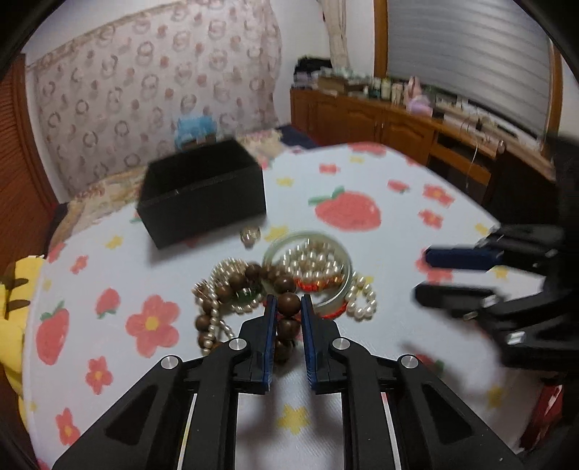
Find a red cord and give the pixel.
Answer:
[315, 286]

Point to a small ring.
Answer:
[250, 235]

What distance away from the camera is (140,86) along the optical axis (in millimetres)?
1158

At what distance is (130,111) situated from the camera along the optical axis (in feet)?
4.084

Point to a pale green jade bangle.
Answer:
(340, 253)

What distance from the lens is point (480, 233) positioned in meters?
0.219

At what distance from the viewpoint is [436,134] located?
919 millimetres

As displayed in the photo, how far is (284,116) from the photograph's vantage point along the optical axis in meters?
2.024

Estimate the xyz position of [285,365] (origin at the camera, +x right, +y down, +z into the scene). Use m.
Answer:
(-0.002, 0.079, 0.132)

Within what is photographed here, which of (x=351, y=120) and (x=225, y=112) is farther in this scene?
(x=225, y=112)

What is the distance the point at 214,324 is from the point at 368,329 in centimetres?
11.0

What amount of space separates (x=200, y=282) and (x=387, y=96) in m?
1.871

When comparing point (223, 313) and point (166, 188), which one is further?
point (166, 188)

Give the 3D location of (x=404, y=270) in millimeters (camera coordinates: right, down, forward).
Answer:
(105, 22, 184)

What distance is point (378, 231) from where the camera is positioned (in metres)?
0.220

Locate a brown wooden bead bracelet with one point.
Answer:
[286,286]

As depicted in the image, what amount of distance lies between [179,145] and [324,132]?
126.3 cm

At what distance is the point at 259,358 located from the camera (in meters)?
0.074

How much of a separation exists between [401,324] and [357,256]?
0.074 m

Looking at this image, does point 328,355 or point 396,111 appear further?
point 396,111

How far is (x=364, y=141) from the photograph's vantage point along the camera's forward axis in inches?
55.63
